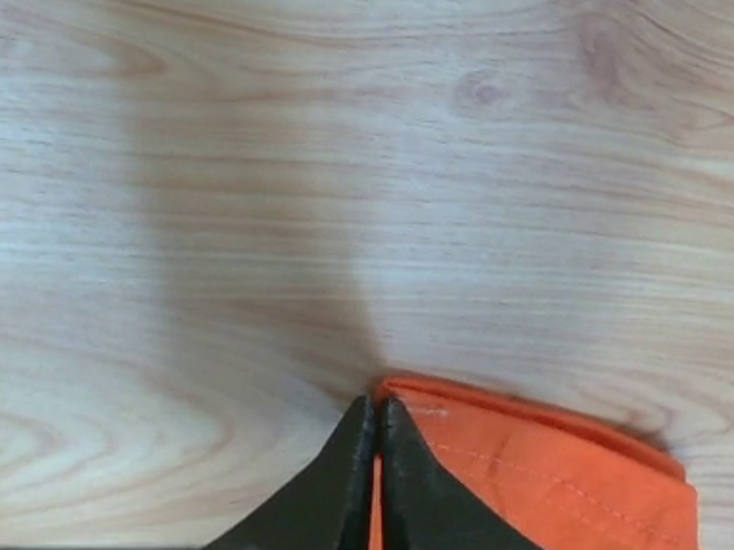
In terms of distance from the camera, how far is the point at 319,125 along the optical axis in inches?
4.55

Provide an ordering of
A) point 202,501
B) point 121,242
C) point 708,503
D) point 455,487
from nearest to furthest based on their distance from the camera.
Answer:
1. point 455,487
2. point 121,242
3. point 202,501
4. point 708,503

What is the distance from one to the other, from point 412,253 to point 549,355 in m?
0.04

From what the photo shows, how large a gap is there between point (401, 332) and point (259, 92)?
0.171 feet

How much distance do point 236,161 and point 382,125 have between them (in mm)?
23

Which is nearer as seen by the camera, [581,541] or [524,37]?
[524,37]

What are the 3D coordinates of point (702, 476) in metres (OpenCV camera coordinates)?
(0.085, 0.051, 0.183)

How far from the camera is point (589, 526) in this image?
0.555 ft

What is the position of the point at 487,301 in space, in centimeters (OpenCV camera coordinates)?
(2.3, 0.5, 14.0)

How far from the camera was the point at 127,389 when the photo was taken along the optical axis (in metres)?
0.14

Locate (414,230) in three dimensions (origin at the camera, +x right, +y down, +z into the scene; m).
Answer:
(0.008, -0.007, 0.129)

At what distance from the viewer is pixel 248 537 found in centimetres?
8.1

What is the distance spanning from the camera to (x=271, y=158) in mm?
117

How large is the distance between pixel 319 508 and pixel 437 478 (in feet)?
0.07

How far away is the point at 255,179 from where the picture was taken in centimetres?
11.8

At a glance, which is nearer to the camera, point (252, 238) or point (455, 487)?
point (455, 487)

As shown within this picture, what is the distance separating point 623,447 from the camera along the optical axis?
0.542 ft

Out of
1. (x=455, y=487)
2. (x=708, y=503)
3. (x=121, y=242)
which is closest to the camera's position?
(x=455, y=487)

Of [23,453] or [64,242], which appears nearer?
[64,242]

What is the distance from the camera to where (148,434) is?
5.61 inches

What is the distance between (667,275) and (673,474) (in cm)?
5.6

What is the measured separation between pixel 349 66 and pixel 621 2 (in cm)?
4.2

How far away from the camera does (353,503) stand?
3.65 inches
